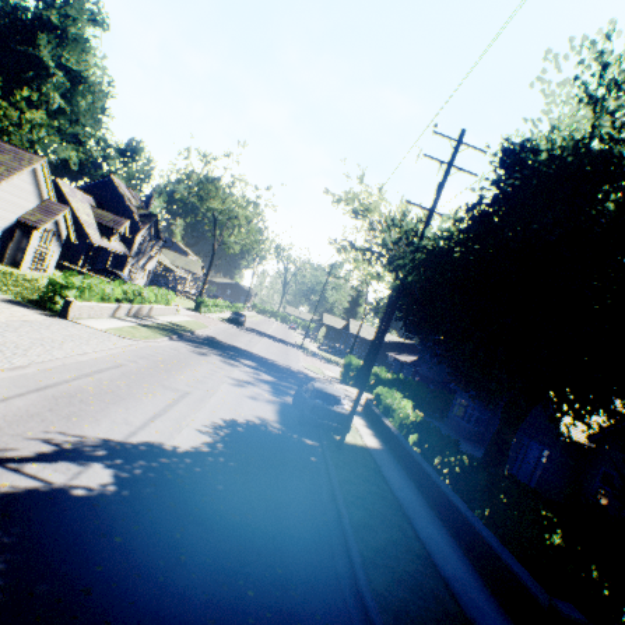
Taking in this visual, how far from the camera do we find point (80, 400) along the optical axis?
36.3 ft

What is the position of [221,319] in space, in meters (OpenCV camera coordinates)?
(-11.43, 1.02, 55.00)

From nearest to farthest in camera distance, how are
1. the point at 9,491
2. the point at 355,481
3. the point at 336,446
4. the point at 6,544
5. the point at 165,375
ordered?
the point at 6,544 < the point at 9,491 < the point at 355,481 < the point at 336,446 < the point at 165,375

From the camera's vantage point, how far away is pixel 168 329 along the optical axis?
29012mm

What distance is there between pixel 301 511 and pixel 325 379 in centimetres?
2541

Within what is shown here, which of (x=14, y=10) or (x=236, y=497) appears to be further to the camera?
(x=14, y=10)

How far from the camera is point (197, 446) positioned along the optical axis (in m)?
11.2

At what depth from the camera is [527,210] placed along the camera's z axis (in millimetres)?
11134

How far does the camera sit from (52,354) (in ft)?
45.5

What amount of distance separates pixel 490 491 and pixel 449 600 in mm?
4216

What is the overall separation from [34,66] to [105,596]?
72.5 meters

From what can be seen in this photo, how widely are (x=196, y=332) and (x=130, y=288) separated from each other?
6.56 metres

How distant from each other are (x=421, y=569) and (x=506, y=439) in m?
9.12

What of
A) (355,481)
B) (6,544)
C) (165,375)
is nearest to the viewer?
(6,544)

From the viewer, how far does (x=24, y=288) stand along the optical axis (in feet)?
77.1

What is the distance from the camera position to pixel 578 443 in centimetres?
2246

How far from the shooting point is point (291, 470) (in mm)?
12250

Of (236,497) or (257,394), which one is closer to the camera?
(236,497)

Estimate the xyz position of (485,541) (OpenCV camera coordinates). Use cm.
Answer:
(408, 547, 1069)

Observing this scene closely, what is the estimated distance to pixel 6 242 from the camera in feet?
96.1

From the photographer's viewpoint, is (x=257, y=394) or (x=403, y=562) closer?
(x=403, y=562)

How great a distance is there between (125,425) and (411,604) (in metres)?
7.32

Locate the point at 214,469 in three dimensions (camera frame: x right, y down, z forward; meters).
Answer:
(-2.32, 3.70, 10.25)
